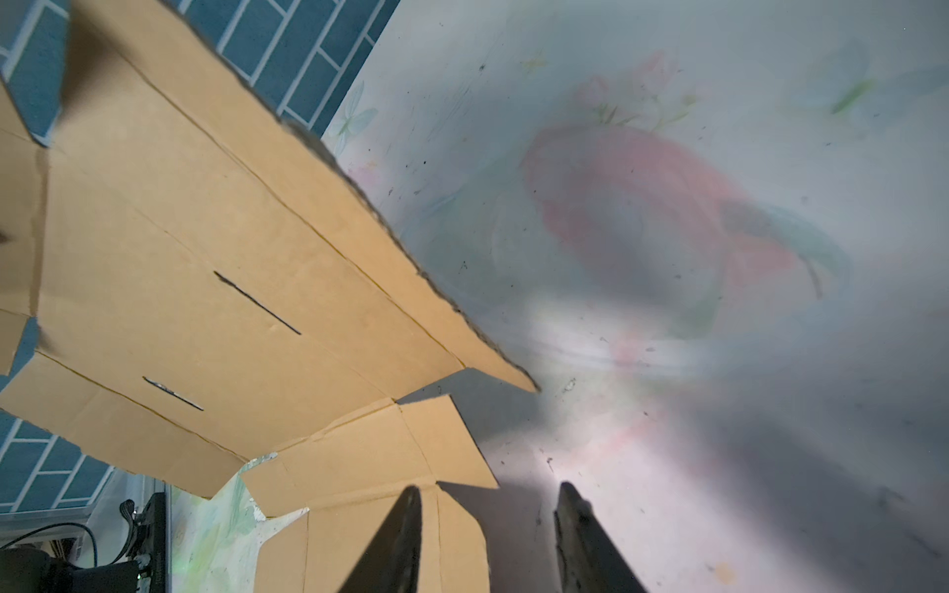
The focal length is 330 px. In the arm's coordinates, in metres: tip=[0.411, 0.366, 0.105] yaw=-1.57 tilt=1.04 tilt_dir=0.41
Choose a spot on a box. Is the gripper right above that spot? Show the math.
Box: at (235, 307)
Spot straight below the gripper: (577, 493)
Gap right in the picture ≈ -0.110 m
Gap up in the picture ≈ 0.072 m
Picture right, in the arm's axes = (cos(yaw), sin(yaw)) = (cos(-1.57), sin(-1.57)) = (0.001, -1.000)
Picture up, in the arm's axes = (-sin(yaw), cos(yaw)) = (1.000, 0.001)
Move = gap right * picture right + gap up * picture up = -0.110 * (0.001, -1.000) + 0.072 * (1.000, 0.001) = (0.072, 0.110) m
Target = tip + move = (0.411, 0.366) + (0.072, 0.110) = (0.483, 0.476) m
Length of the move = sqrt(0.072^2 + 0.110^2) = 0.131 m
Lined up (within 0.02 m)? 0.131 >= 0.02, so no
